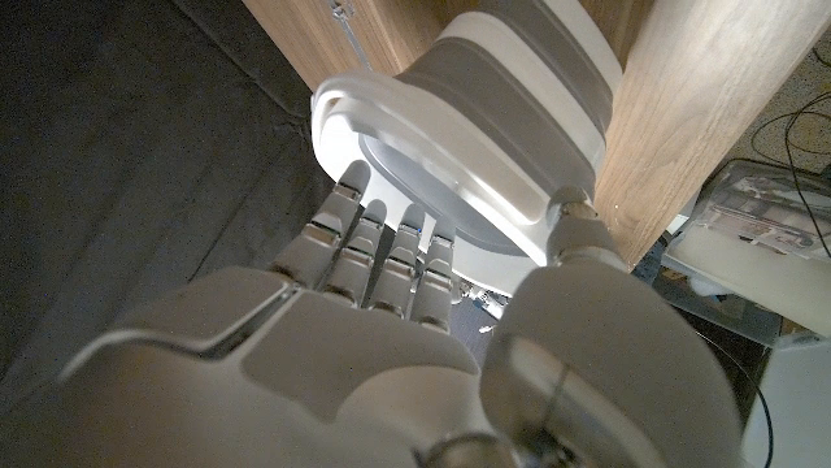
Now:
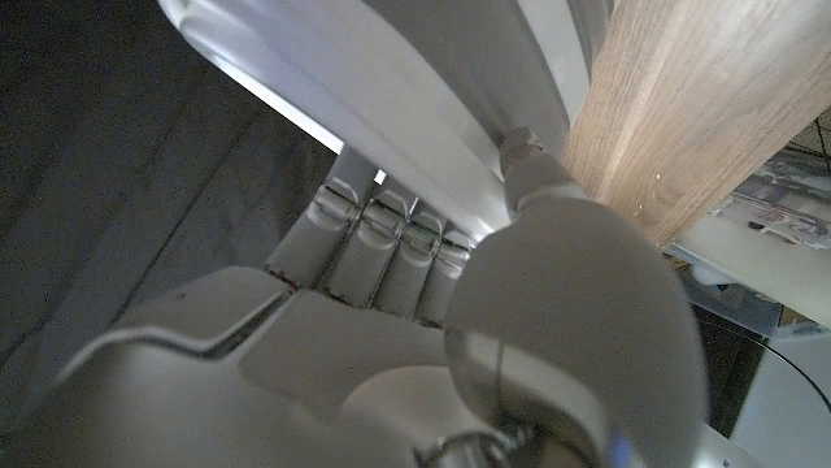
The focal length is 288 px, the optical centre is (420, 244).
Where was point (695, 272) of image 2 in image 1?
[692, 283]
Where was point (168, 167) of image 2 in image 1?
[205, 202]
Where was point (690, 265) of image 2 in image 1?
[686, 277]
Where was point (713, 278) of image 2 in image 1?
[711, 289]
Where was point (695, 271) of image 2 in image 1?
[692, 282]
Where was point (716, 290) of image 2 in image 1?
[715, 301]
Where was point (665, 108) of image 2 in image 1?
[610, 157]
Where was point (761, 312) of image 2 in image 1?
[762, 322]
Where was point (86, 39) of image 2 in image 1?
[148, 105]
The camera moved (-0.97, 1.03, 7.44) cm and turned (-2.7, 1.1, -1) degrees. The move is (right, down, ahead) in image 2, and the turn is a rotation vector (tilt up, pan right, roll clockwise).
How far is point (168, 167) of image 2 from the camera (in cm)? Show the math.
In image 1: (205, 202)
Lens distortion: small
Corrected for the turn = (205, 202) rotated by (2.7, -1.1, 1) degrees = (195, 183)
Parallax in x = 195 - 168 = 27 px
Pixels from centre = 195 - 420 = -225 px
Depth = (focal length · move right - pixels from centre · move ahead) / parallax = (288 · (-0.97) - (-225) · 7.44) / 27 = (-279.36 - (-1674)) / 27 = 1394.64 / 27 = 51.7 cm
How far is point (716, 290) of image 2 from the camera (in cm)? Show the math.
In image 1: (715, 301)
Lens distortion: small
Corrected for the turn = (715, 301) rotated by (2.7, -1.1, 1) degrees = (701, 291)
Parallax in x = 701 - 716 = -15 px
Pixels from centre = 701 - 420 = 281 px
Depth = (focal length · move right - pixels from centre · move ahead) / parallax = (288 · (-0.97) - 281 · 7.44) / (-15) = (-279.36 - 2090.64) / (-15) = -2370 / (-15) = 158.0 cm
